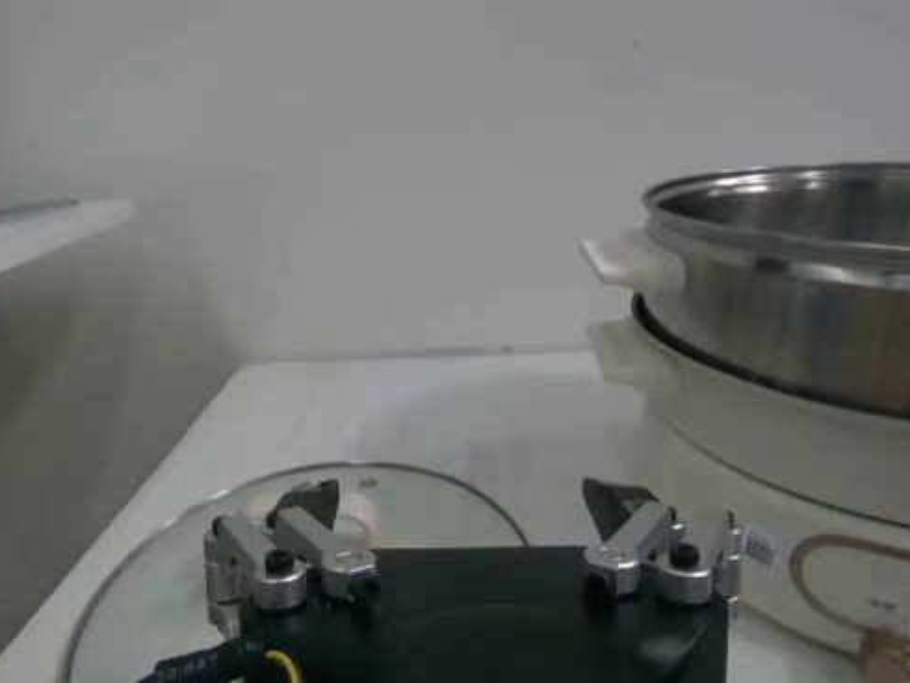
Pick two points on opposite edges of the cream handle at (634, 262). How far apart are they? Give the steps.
Real span ≈ 5.0 cm
Endpoints: (589, 262), (682, 262)
Span in pixels = 682 - 589 = 93 px
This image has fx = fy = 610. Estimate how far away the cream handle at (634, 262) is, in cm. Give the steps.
Distance from the camera = focal length · real span / span in pixels = 610 · 5.0 / 93 = 32.8 cm
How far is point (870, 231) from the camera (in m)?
0.45
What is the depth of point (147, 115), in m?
0.64
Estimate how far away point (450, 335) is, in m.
0.72
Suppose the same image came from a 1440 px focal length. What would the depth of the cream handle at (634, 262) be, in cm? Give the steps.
Distance from the camera = focal length · real span / span in pixels = 1440 · 5.0 / 93 = 77.4 cm
